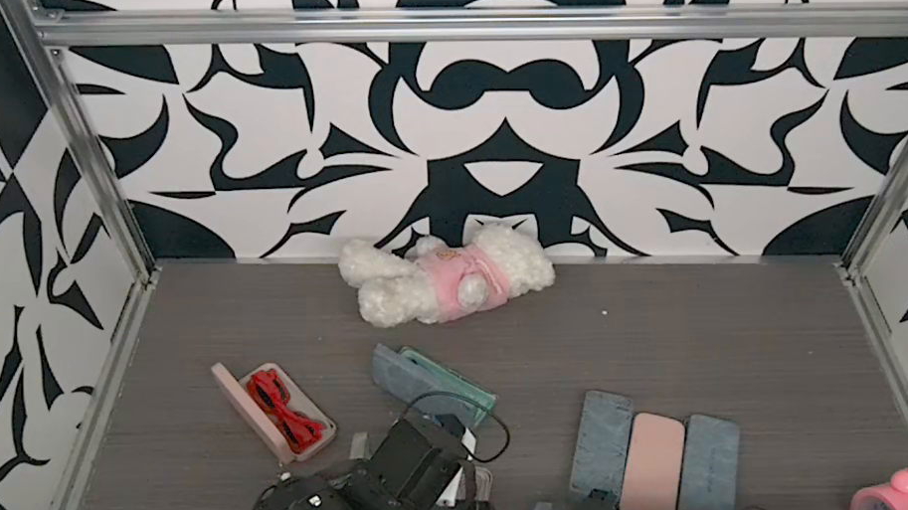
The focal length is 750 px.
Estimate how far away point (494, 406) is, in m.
1.044
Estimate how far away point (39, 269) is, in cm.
99.2
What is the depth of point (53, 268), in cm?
102.6
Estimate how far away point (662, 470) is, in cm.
95.9
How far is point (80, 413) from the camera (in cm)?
109.9
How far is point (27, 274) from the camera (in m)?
0.969
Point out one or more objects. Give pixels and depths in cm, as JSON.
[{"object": "grey case white glasses", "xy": [606, 417], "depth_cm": 100.5}, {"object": "pink case thin glasses", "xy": [650, 491], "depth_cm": 94.2}, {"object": "pink case red glasses", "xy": [268, 395], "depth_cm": 102.9}, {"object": "white pink plush toy", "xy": [436, 278], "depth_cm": 107.9}]
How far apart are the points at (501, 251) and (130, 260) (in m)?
0.608
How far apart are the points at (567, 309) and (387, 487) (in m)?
0.645
